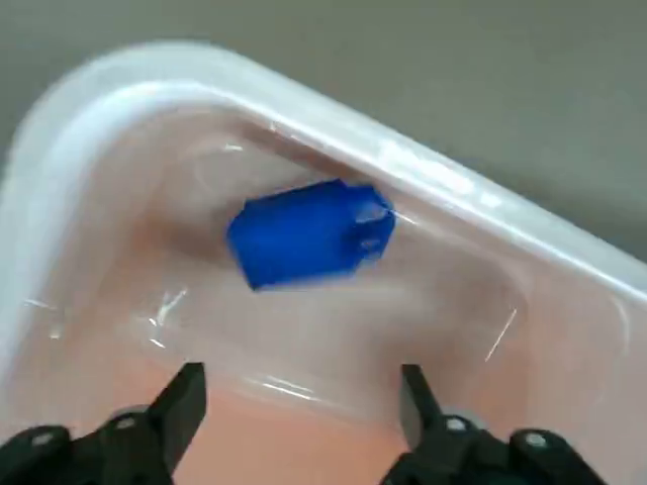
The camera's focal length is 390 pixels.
For the fingertips to be even with the blue toy, the arm must advance 10 cm.
